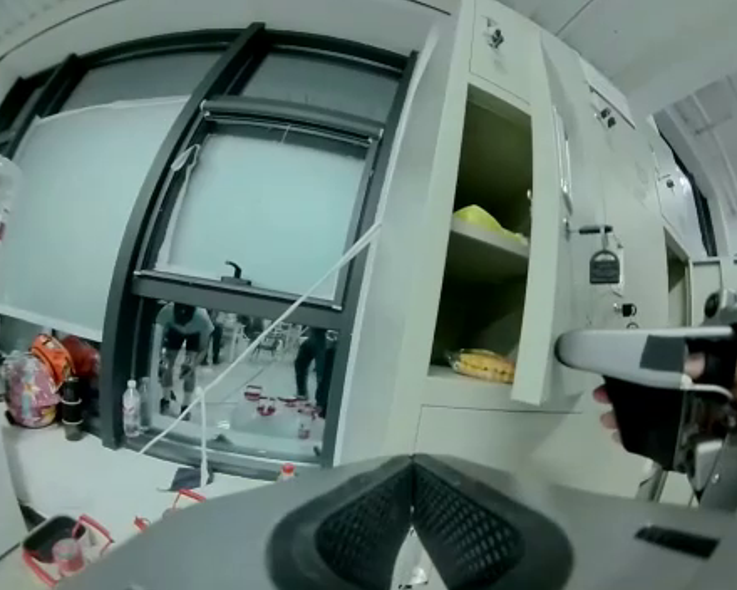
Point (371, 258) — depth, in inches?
31.2 inches.
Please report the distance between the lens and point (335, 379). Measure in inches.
36.5 inches.
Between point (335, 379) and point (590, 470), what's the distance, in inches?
32.8 inches.
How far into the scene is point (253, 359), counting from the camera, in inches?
41.5 inches.
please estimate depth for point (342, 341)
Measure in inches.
36.5 inches.
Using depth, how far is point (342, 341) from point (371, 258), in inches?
13.0 inches.
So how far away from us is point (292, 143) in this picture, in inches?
42.5 inches.
